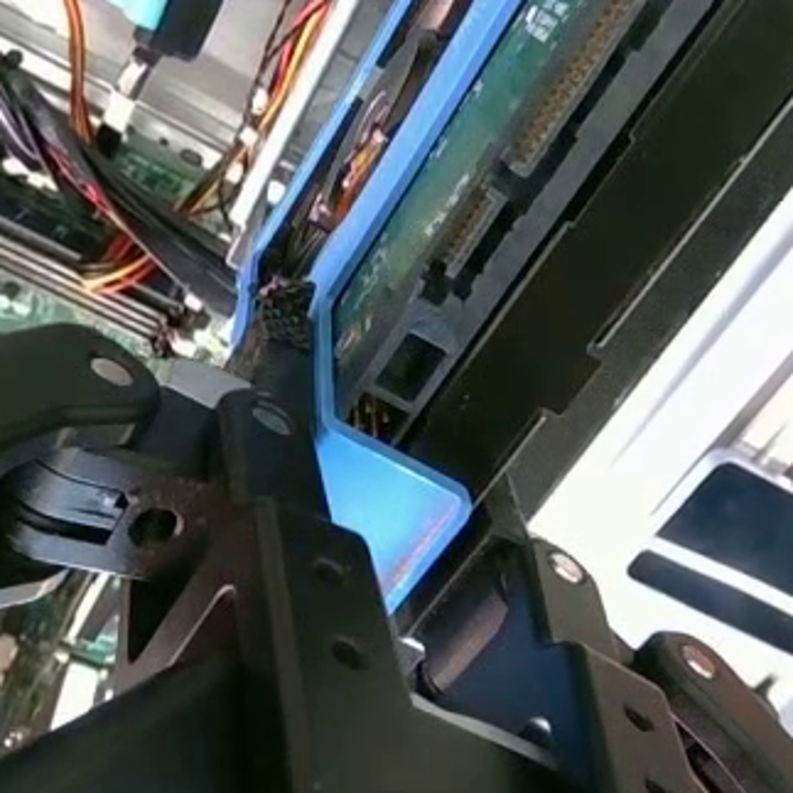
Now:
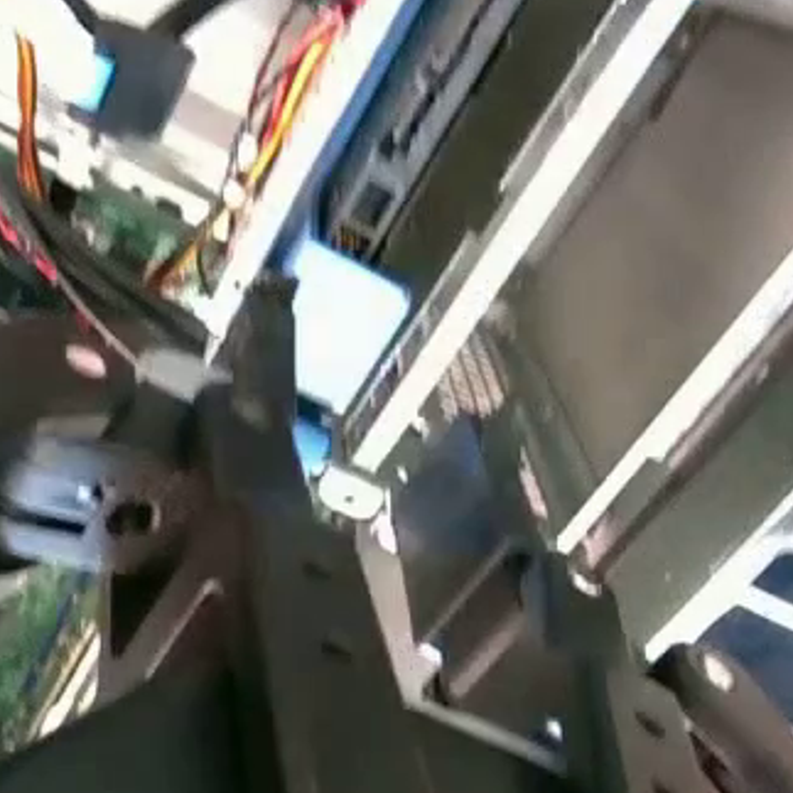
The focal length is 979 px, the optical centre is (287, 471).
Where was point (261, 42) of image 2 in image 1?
[270, 18]
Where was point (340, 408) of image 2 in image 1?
hidden
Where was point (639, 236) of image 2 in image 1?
hidden
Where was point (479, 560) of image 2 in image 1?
moved
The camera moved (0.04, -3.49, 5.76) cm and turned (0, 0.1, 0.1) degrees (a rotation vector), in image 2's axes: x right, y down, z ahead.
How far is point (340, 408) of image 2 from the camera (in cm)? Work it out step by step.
Match in image 1: hidden, so can't triangulate
Estimated depth ≈ 18.3 cm
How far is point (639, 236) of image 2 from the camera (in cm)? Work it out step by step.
Match in image 1: hidden, so can't triangulate
Estimated depth ≈ 26.6 cm
